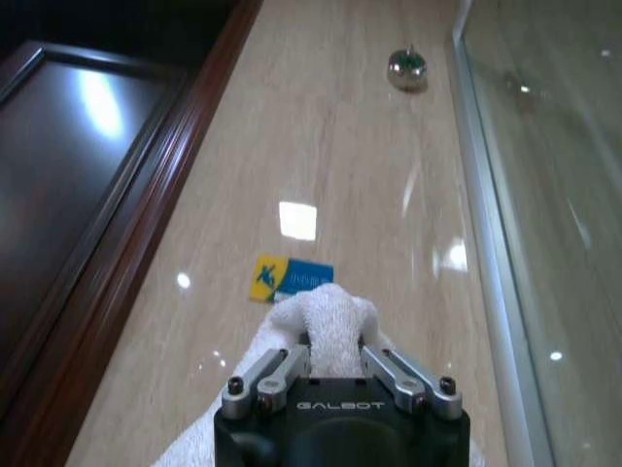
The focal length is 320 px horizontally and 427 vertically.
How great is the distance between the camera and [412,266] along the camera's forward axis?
1.598 feet

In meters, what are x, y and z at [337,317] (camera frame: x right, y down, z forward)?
(0.015, 0.037, 0.201)

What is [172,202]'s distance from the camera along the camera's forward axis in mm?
520

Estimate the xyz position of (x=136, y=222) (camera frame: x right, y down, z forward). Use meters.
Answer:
(-0.278, -0.020, 0.490)

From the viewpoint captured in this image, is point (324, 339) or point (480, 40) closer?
point (324, 339)

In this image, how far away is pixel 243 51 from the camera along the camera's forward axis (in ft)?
2.555

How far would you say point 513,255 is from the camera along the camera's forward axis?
1.489 ft

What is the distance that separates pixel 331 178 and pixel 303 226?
9.9 centimetres

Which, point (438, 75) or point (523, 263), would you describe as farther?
point (438, 75)

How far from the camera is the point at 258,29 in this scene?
0.833m

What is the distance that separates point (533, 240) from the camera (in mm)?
460

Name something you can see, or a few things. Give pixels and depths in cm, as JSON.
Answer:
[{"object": "towel", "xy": [326, 327], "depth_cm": 19.8}]

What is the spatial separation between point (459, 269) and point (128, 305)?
19.05 inches

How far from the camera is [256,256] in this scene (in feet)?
1.604

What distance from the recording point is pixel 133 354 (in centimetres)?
41.1

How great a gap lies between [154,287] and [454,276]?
449 mm

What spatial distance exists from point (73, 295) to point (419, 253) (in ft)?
1.963
